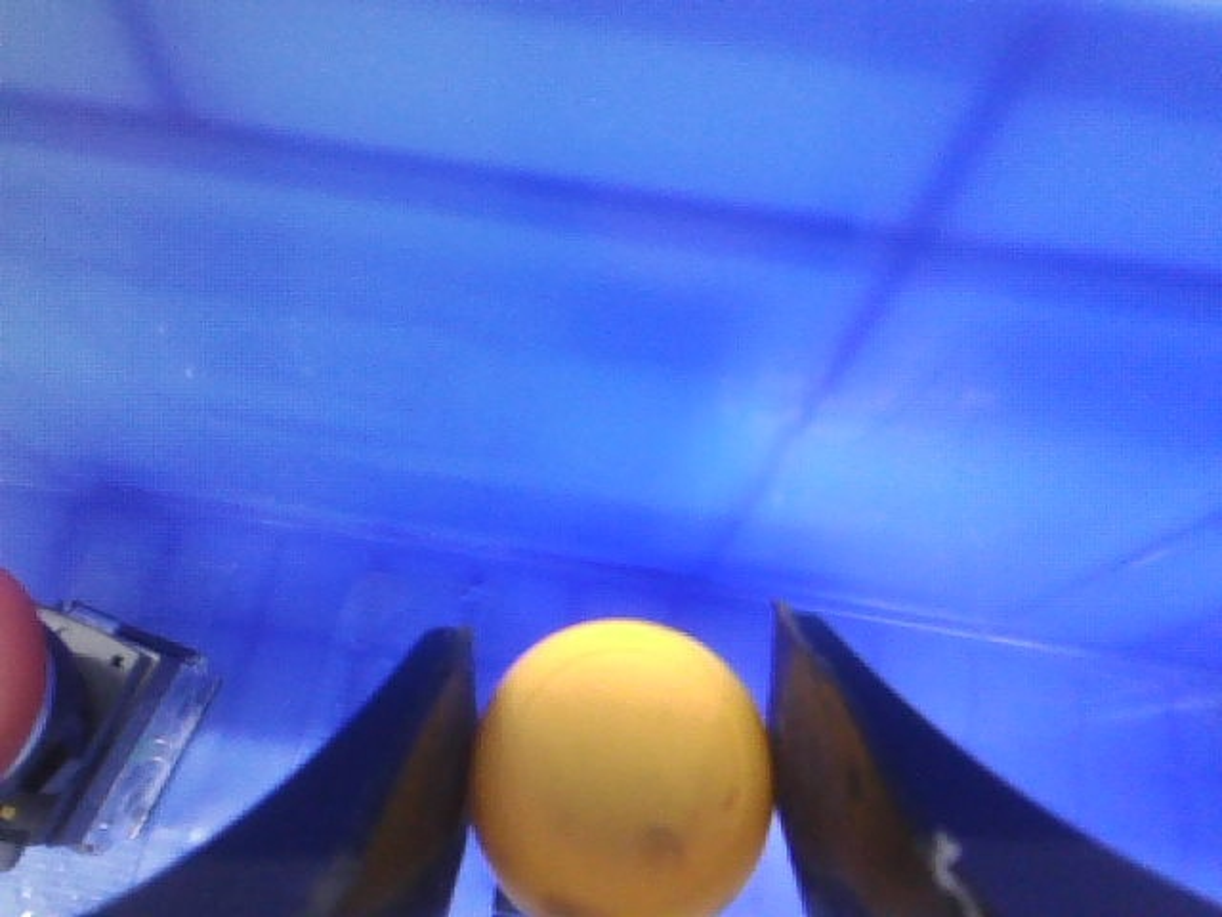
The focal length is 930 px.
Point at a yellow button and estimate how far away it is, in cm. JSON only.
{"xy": [625, 767], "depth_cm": 10.3}
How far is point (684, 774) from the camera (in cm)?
10.4
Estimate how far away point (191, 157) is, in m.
0.08
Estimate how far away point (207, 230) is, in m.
0.09
